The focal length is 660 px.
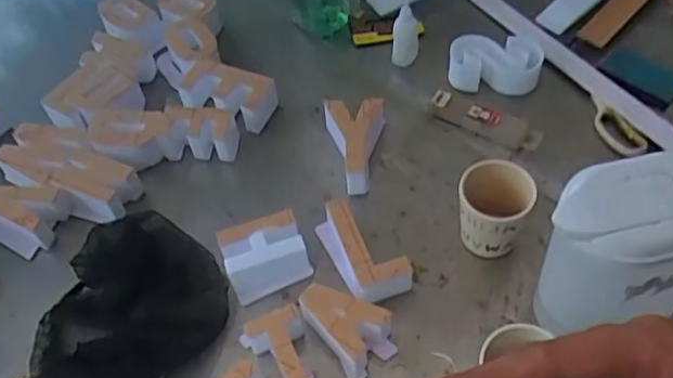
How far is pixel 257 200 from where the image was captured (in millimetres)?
807

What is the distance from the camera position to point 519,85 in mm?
835

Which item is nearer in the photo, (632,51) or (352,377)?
(352,377)

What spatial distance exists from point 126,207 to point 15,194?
12.0 centimetres

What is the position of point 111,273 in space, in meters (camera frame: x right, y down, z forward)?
(-0.239, 0.090, 0.707)

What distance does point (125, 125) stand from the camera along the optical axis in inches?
32.05

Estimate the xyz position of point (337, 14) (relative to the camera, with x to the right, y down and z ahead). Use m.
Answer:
(0.002, -0.248, 0.950)

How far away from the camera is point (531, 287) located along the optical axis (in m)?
0.69

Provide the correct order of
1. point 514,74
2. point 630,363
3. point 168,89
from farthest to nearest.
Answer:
point 168,89, point 514,74, point 630,363

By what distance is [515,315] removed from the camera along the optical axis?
669 millimetres

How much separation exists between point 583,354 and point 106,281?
610 millimetres

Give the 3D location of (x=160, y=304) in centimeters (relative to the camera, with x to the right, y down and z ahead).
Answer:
(-17.8, 11.8, 67.4)

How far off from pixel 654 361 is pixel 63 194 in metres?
0.72

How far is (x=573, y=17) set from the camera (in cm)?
87.3

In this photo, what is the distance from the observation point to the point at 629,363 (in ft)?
0.60

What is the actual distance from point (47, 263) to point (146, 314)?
17.6 centimetres

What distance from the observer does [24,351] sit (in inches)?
27.33

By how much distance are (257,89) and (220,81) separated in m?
0.05

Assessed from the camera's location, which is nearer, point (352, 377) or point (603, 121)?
point (352, 377)

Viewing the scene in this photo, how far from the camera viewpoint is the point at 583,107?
2.714 feet

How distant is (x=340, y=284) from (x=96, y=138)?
0.35 m

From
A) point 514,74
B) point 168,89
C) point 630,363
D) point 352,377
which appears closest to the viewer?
point 630,363
